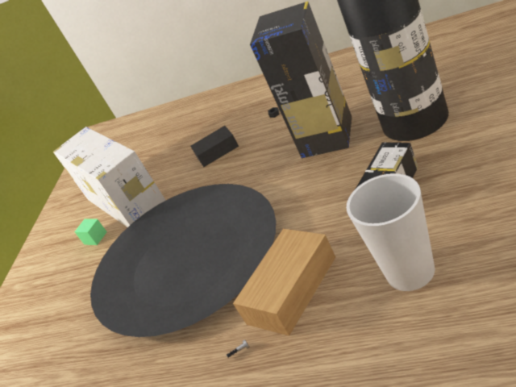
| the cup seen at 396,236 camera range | 60.9cm |
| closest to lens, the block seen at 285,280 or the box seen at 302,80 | The block |
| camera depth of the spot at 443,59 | 96.0cm |
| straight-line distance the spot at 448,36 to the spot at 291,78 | 31.3cm |
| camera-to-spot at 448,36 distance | 100.0cm |
